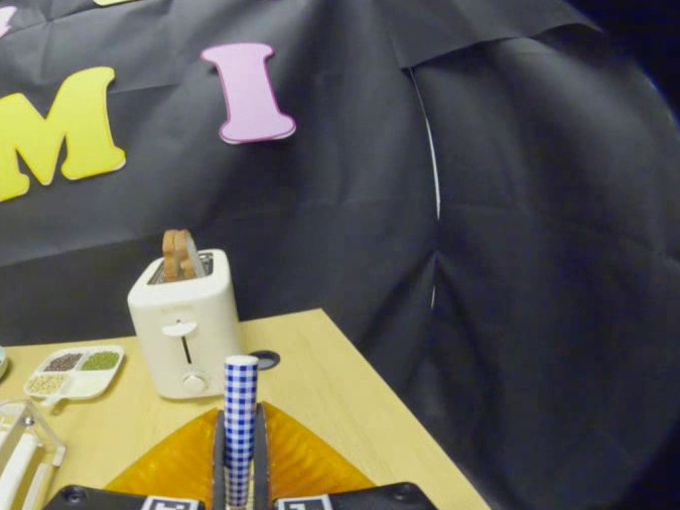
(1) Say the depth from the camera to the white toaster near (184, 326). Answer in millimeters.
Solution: 303 mm.
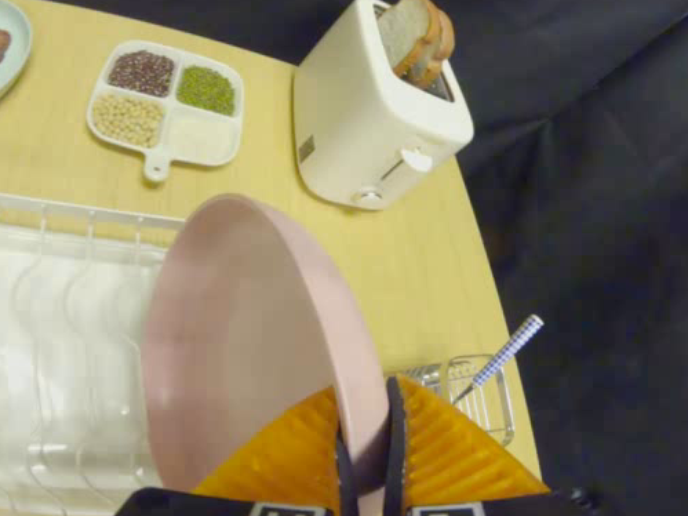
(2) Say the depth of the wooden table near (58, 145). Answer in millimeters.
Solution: 337 mm.
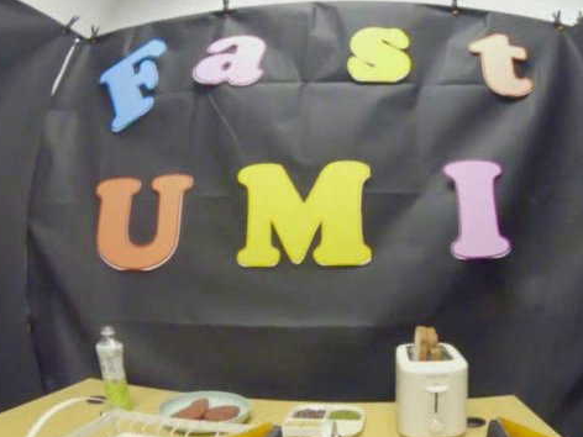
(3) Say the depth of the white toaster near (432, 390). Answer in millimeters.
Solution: 567 mm.
